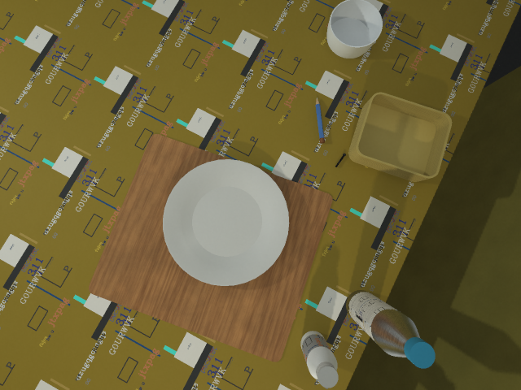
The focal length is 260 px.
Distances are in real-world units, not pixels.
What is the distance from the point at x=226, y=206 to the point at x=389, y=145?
34.9 cm
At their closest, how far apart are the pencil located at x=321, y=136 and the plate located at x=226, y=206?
12.6 cm
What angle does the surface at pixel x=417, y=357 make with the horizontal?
0°
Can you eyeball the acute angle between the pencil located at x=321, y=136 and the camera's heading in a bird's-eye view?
8°
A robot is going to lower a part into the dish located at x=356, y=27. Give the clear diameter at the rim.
10.0 cm
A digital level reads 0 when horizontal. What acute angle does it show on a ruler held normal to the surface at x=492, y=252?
0°
